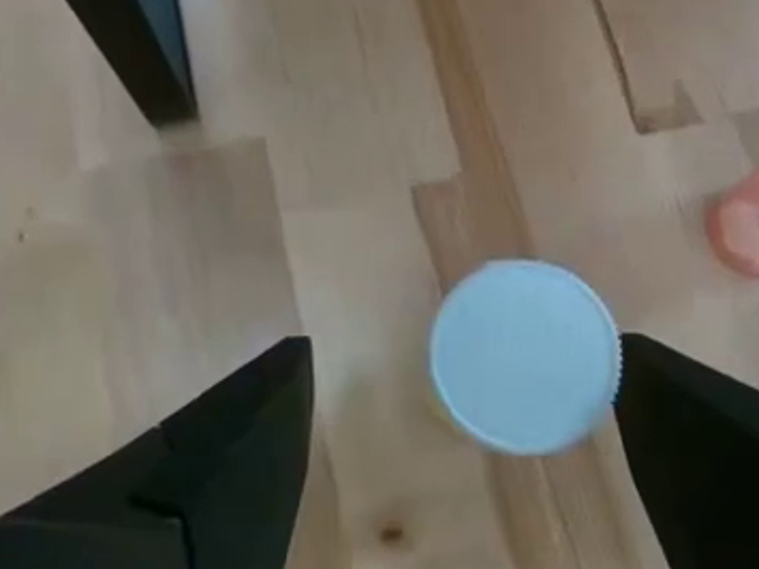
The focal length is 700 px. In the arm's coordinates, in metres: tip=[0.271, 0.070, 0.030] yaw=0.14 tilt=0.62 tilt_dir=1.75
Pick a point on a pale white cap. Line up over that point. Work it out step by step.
Pale white cap: at (524, 356)
Where the gripper would land: (480, 372)
Offset right in the picture ~ 0.004 m
Offset up in the picture ~ 0.000 m
Picture right, in the arm's axes = (cos(yaw), sin(yaw)) = (cos(0.14), sin(0.14)) = (0.990, 0.140)
Picture up, in the arm's axes = (-sin(yaw), cos(yaw)) = (-0.140, 0.990)
Move = offset right * picture right + offset up * picture up = 0.004 * (0.990, 0.140) + 0.000 * (-0.140, 0.990) = (0.004, 0.001) m
Target = tip + move = (0.271, 0.070) + (0.004, 0.001) = (0.275, 0.071) m
Distance to move = sqrt(0.004**2 + 0.001**2) = 0.004 m
Lined up before the move (within 0.02 m)? 0.004 < 0.02, so yes
